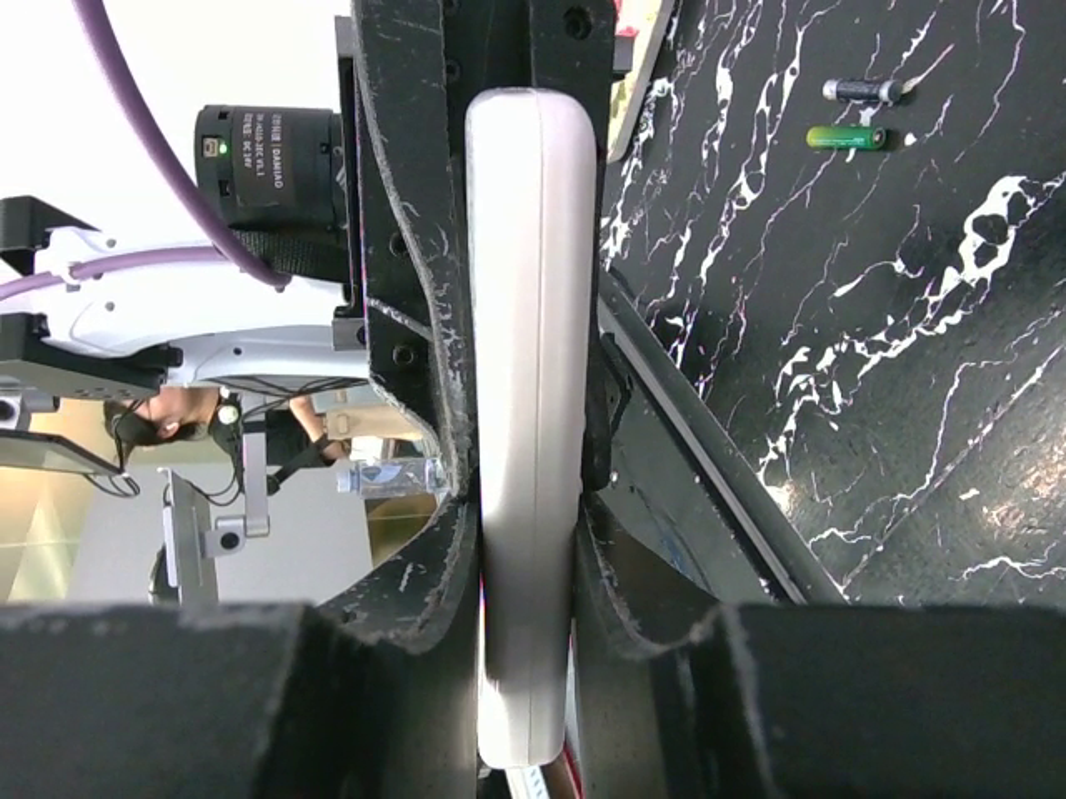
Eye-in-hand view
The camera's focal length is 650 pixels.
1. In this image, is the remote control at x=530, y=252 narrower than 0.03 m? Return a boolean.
True
